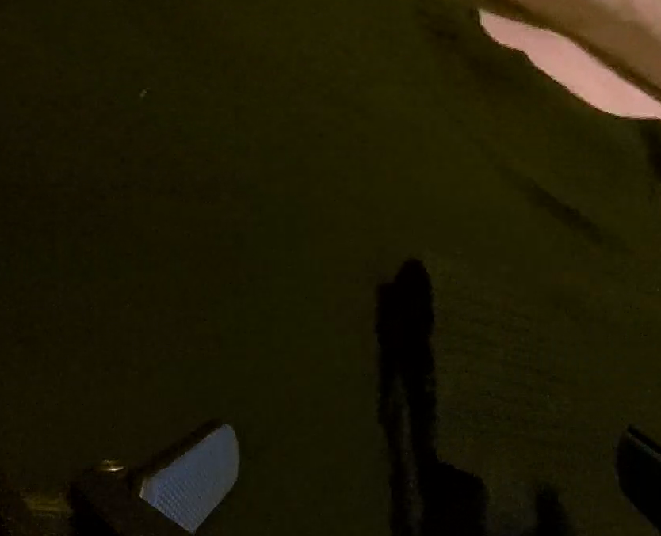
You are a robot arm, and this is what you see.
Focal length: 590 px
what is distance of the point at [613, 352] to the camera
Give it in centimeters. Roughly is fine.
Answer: Approximately 21 centimetres.
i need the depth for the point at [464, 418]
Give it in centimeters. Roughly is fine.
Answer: Approximately 16 centimetres.
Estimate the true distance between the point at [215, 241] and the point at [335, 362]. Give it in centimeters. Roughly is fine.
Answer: Approximately 5 centimetres.
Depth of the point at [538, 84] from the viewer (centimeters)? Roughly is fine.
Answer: Approximately 29 centimetres.
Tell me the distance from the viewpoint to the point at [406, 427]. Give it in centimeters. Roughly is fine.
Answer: Approximately 16 centimetres.
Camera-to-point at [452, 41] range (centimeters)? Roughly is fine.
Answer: Approximately 28 centimetres.
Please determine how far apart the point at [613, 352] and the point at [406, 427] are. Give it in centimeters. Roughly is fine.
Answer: Approximately 10 centimetres.
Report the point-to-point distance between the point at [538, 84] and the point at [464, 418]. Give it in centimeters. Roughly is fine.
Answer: Approximately 21 centimetres.
